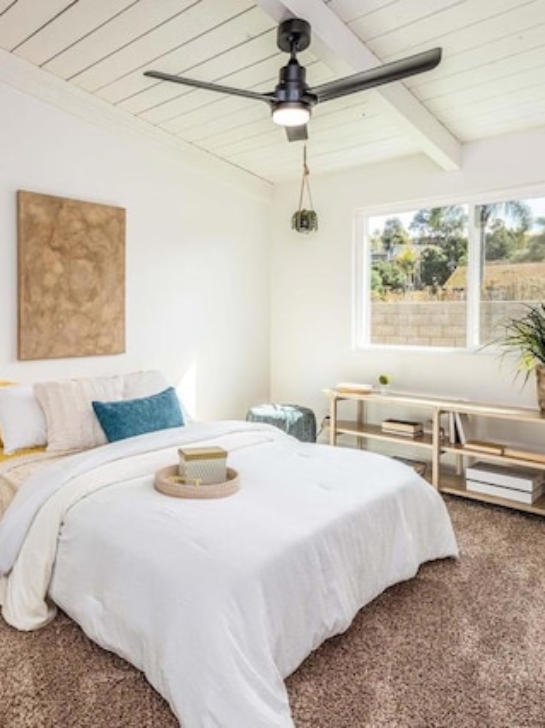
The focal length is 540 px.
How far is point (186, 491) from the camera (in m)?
2.221
